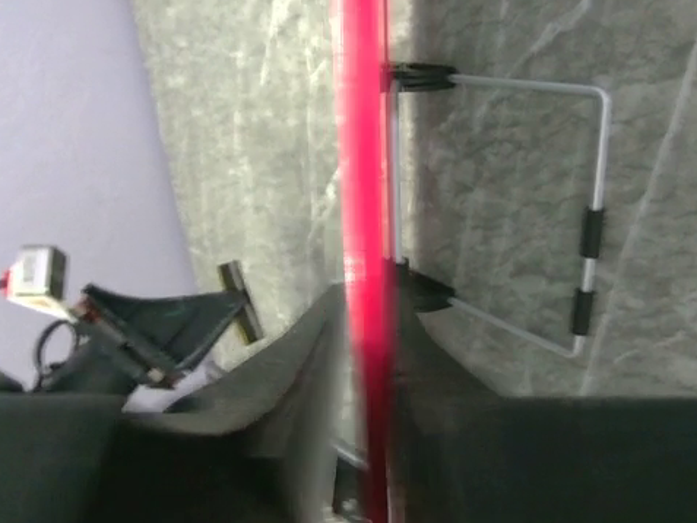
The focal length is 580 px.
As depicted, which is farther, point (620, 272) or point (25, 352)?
point (25, 352)

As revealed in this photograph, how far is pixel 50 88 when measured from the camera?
73.2 centimetres

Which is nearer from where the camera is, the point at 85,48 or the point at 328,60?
the point at 328,60

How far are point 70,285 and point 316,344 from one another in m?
0.76

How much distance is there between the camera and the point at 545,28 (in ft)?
0.93

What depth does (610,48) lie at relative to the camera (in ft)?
0.85

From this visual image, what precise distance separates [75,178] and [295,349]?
0.75 metres

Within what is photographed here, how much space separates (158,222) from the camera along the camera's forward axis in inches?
32.45

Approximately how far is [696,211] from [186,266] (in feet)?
2.37

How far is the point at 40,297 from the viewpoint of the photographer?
0.45 m

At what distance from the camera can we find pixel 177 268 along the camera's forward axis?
849mm

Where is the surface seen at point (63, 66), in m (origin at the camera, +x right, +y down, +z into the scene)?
(-0.362, -0.249, 0.737)

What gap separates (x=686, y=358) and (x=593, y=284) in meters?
0.06

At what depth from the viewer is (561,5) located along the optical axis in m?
0.27

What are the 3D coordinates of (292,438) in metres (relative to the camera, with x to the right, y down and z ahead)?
(-0.007, 0.022, 0.072)

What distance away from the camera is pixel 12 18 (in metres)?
0.70

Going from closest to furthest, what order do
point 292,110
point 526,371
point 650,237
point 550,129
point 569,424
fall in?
point 569,424, point 650,237, point 550,129, point 526,371, point 292,110
